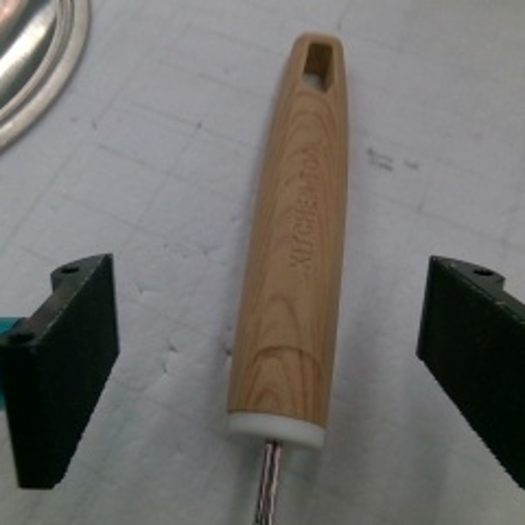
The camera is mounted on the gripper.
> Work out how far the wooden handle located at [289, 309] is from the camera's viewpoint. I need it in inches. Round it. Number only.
4
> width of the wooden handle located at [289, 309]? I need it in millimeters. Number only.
22
